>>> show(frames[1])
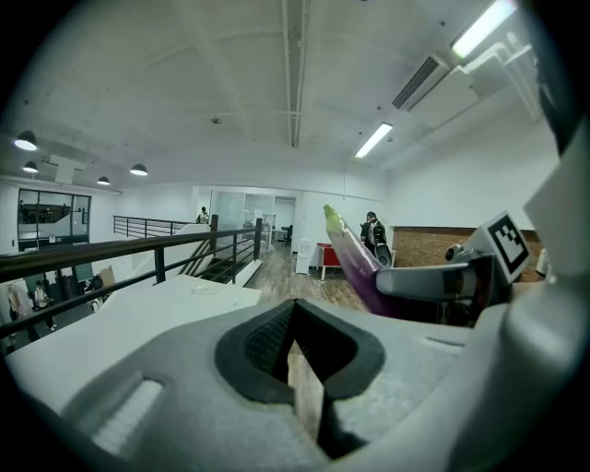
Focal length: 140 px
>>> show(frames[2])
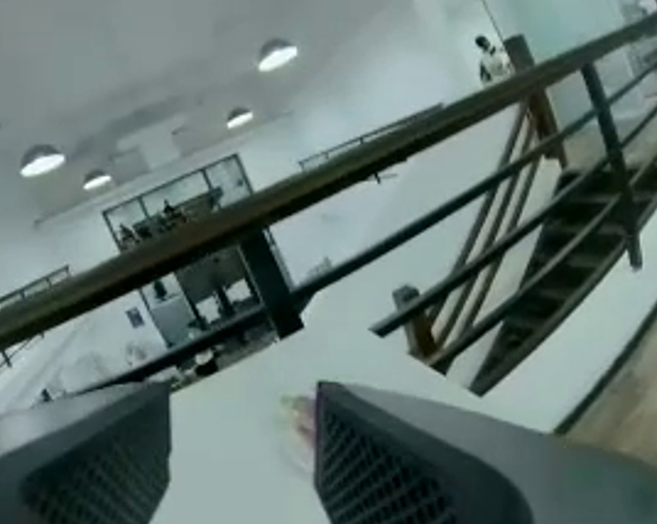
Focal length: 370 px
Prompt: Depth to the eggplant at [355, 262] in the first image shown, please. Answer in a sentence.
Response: The camera depth at the eggplant at [355, 262] in the first image shown is 14 centimeters.

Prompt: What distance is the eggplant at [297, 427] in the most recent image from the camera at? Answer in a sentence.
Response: The eggplant at [297, 427] in the most recent image is at a depth of 44 centimeters.

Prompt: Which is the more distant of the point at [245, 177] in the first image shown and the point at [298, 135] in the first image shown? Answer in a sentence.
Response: Of the point at [245, 177] in the first image shown and the point at [298, 135] in the first image shown, the one with the larger depth is the point at [245, 177] in the first image shown.

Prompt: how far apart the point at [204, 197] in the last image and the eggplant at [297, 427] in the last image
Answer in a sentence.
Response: From the point at [204, 197] in the last image to the eggplant at [297, 427] in the last image it is 730 centimeters.

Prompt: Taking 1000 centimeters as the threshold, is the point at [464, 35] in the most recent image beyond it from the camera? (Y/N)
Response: N

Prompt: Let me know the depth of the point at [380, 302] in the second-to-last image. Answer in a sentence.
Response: The estimated depth of the point at [380, 302] in the second-to-last image from the camera is 11 centimeters.

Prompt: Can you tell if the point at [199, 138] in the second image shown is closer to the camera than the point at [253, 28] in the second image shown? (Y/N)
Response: N

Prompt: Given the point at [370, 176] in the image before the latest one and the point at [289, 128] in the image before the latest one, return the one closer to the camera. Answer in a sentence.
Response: Of the point at [289, 128] in the image before the latest one and the point at [370, 176] in the image before the latest one, the one nearer the lens is the point at [289, 128] in the image before the latest one.

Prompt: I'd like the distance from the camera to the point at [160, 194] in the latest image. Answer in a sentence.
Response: Measured from the camera, the point at [160, 194] in the latest image is 682 centimeters away.

